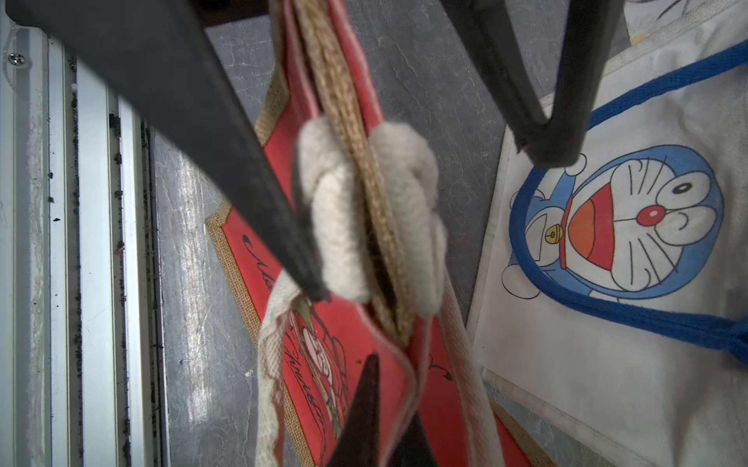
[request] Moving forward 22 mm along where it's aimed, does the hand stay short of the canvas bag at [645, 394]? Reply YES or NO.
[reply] YES
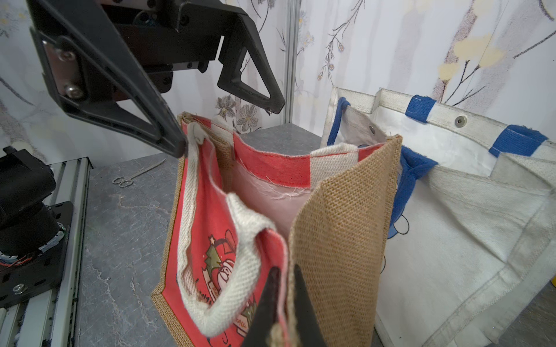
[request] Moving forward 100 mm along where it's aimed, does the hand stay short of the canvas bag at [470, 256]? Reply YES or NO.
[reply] NO
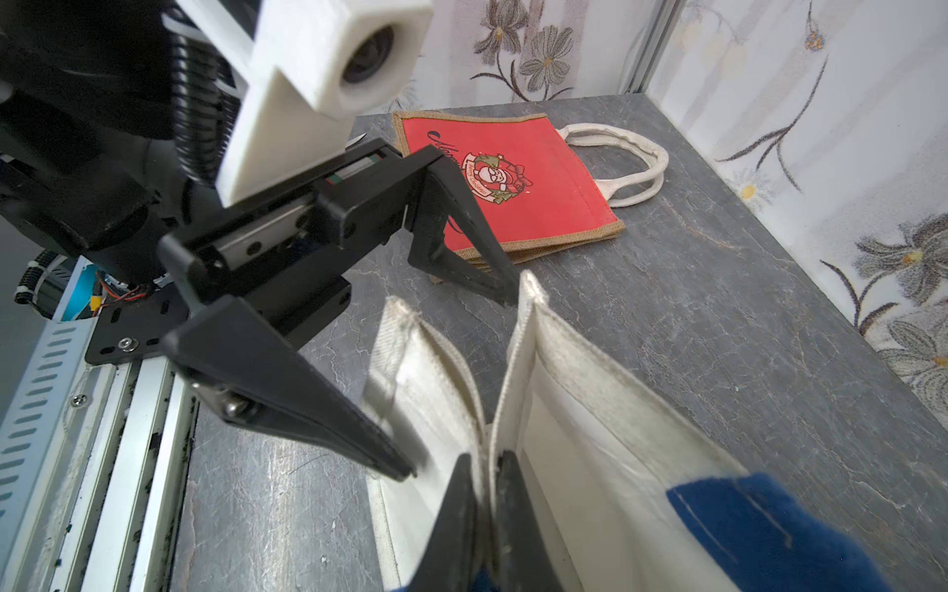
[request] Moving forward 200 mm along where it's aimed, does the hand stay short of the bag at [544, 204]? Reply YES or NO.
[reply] YES
